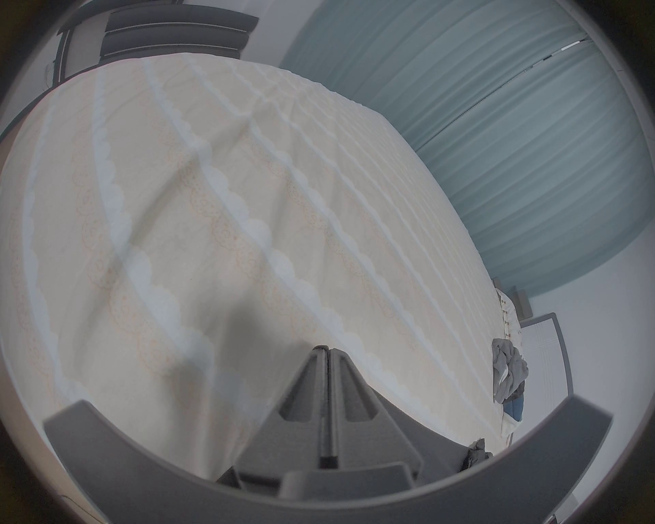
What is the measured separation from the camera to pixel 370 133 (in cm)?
43.8

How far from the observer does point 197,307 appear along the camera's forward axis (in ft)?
0.273

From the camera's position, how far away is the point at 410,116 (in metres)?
1.008

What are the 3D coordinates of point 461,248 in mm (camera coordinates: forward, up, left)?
(545, 48, -488)

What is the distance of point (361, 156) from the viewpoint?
30.1cm

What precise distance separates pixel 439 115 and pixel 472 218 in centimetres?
81.9

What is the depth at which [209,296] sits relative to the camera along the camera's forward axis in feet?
0.294

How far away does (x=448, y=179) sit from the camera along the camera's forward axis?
109.6 centimetres

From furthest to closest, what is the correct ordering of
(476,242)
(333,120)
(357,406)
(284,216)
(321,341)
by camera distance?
1. (476,242)
2. (333,120)
3. (284,216)
4. (321,341)
5. (357,406)

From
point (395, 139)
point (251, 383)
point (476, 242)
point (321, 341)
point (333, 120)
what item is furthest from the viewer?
point (476, 242)

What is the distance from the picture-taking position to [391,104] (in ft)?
3.374

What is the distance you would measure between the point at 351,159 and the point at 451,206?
91.7 centimetres

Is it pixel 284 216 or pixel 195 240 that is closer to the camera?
pixel 195 240

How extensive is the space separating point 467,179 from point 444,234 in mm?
1053

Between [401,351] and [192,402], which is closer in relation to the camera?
[192,402]

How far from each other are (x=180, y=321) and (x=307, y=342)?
0.261 ft

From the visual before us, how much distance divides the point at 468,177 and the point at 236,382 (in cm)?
158.6

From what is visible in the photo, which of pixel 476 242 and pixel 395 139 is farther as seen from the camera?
pixel 476 242

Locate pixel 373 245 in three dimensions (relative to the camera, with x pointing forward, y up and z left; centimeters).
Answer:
(20.3, 1.9, -5.5)

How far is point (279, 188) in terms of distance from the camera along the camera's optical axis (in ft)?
0.493

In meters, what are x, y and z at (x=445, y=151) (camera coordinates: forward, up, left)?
(1.007, 0.808, -0.866)

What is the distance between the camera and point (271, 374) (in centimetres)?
9.3

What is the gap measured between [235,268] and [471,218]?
1.613 meters
